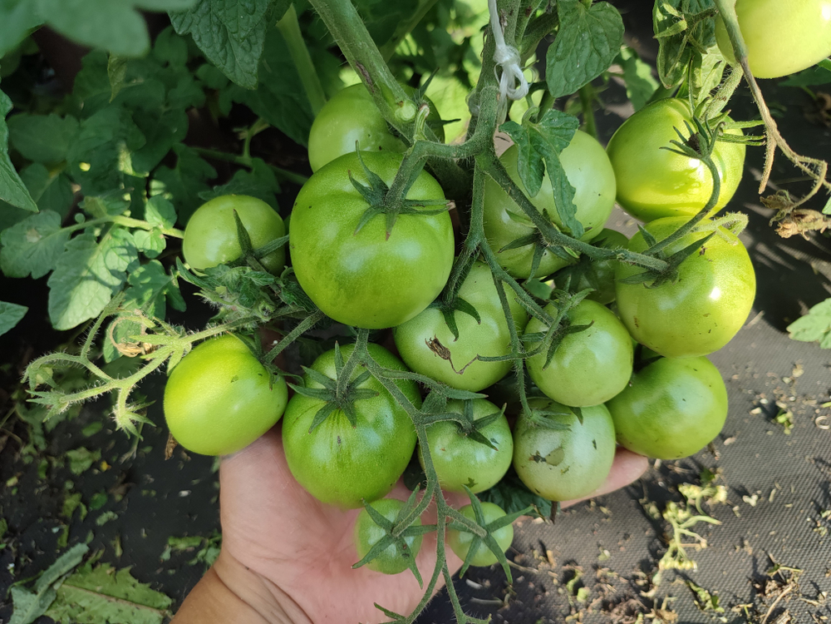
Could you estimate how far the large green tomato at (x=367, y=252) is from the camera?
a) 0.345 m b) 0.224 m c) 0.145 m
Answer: b
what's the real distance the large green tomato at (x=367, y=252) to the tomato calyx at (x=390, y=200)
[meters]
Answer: 0.021 m
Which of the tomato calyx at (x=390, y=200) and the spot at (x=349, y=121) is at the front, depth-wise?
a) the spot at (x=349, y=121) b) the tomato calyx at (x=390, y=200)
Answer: b
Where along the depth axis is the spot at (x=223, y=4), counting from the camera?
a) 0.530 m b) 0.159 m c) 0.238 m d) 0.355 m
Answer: c
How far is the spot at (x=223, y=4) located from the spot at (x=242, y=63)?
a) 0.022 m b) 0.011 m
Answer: a
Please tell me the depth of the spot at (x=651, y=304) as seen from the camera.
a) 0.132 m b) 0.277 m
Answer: b
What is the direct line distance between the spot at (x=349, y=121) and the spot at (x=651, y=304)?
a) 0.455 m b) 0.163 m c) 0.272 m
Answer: b
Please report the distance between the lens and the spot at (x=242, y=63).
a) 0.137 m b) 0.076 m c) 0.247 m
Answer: c
